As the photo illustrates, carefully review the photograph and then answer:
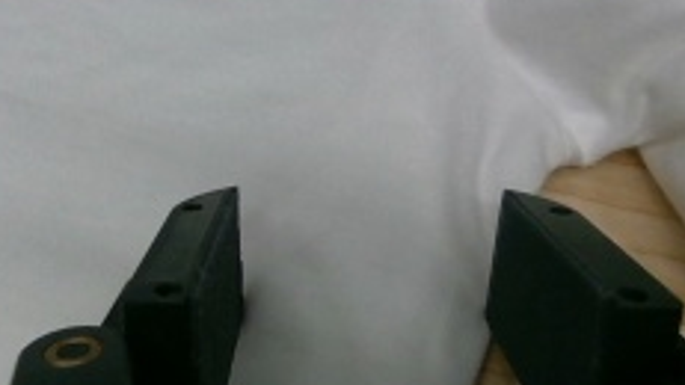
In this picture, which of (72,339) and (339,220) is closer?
(72,339)

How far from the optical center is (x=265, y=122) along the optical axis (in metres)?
0.167

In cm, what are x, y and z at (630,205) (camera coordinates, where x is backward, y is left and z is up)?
(-16.5, -7.1, -0.3)

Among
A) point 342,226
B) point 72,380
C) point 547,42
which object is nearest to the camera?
point 72,380

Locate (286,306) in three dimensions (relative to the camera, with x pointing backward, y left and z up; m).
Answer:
(-0.133, 0.012, -0.024)

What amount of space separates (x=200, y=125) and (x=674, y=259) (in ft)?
0.396

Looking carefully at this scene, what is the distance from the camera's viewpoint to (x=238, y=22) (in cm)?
18.5

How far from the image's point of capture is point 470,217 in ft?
0.491

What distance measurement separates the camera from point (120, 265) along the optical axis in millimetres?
144

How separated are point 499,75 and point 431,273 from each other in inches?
2.59

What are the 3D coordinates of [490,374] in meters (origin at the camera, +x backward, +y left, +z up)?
(-0.127, -0.029, -0.036)

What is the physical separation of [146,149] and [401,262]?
7.0 centimetres

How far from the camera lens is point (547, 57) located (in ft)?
0.582

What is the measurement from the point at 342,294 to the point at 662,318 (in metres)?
0.079

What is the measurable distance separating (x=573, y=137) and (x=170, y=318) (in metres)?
0.129

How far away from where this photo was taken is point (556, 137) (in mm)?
169

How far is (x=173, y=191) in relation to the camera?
15.6cm

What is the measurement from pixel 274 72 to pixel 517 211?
0.098 m

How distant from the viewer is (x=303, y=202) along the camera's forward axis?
0.154m

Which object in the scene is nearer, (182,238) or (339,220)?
(182,238)

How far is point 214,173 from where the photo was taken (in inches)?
6.27

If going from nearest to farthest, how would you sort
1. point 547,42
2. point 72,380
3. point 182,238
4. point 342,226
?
point 72,380
point 182,238
point 342,226
point 547,42

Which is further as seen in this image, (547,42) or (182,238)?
(547,42)
